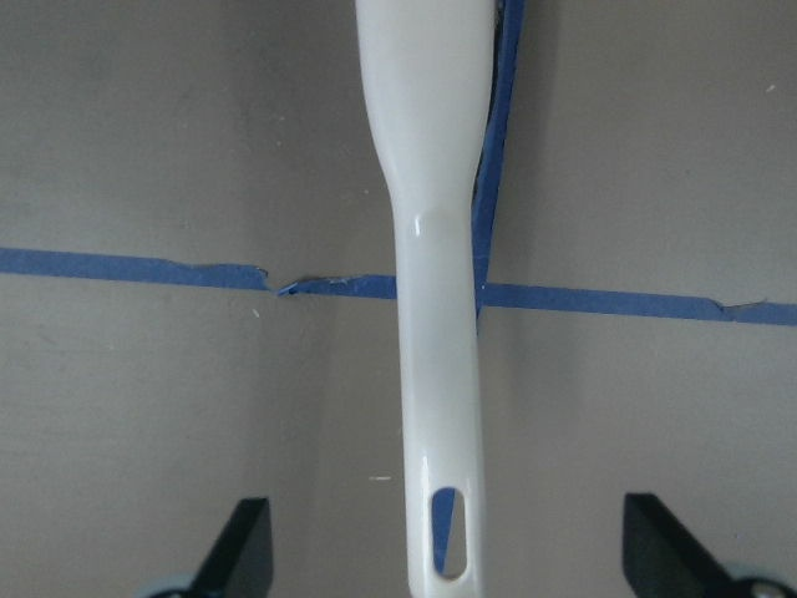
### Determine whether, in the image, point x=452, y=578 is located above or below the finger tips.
Below

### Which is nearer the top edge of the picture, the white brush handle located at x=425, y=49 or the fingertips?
The white brush handle located at x=425, y=49

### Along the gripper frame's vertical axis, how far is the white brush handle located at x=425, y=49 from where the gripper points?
12.7 cm up

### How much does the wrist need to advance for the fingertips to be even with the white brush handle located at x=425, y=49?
Approx. 0.8 cm

